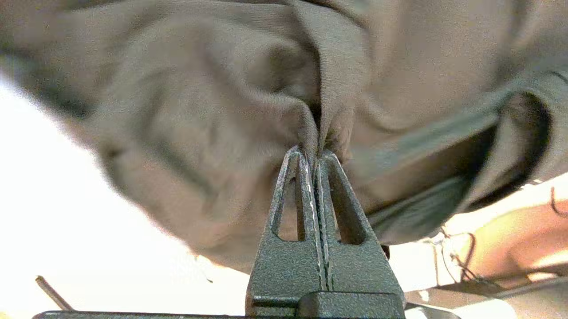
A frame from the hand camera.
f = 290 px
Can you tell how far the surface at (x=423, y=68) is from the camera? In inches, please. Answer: ~6 inches
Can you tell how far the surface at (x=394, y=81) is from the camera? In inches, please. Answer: ~6 inches
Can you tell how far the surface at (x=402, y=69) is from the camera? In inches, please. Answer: ~6 inches
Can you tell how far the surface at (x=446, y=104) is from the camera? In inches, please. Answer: ~6 inches
